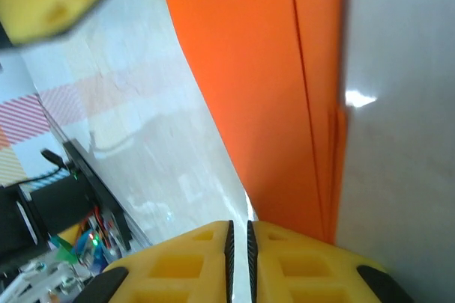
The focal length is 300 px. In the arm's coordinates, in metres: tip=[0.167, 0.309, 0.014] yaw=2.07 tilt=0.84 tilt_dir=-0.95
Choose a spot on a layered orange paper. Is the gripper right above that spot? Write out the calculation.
Layered orange paper: at (255, 9)
Spot straight below the gripper: (258, 222)
Gap right in the picture ≈ -0.001 m
Gap up in the picture ≈ 0.067 m
Picture right, in the arm's axes = (cos(yaw), sin(yaw)) = (cos(2.07), sin(2.07)) = (-0.479, 0.878)
Picture up, in the arm's axes = (-sin(yaw), cos(yaw)) = (-0.878, -0.479)
Move = gap right × picture right + gap up × picture up = -0.001 × (-0.479, 0.878) + 0.067 × (-0.878, -0.479) = (-0.058, -0.033) m
Target = tip + move = (0.167, 0.309) + (-0.058, -0.033) = (0.109, 0.276) m
Length of the move = √((-0.058)² + (-0.033)²) = 0.067 m
Lined up (within 0.02 m)? 0.067 ≥ 0.02, so no
